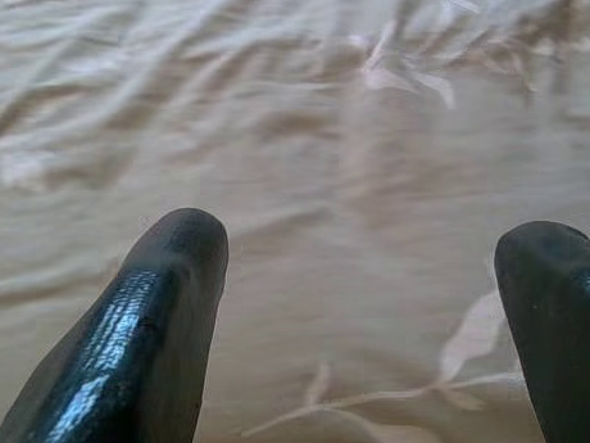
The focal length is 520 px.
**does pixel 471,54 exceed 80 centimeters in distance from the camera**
No

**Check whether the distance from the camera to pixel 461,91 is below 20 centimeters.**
No

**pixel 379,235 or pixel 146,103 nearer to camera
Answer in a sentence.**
In the comparison between pixel 379,235 and pixel 146,103, the closer to the camera is pixel 379,235.

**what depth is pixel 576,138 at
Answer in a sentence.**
The camera sees pixel 576,138 at a depth of 31.0 centimeters.

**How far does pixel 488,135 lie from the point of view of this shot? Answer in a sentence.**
Pixel 488,135 lies at roughly 32.0 centimeters from the camera.

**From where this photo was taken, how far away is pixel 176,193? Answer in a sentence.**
The z-distance from the camera to pixel 176,193 is 32.9 centimeters.

